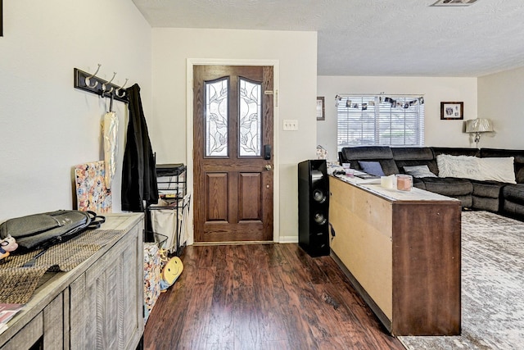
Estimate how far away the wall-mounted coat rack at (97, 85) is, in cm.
214.2
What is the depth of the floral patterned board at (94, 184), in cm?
201.8
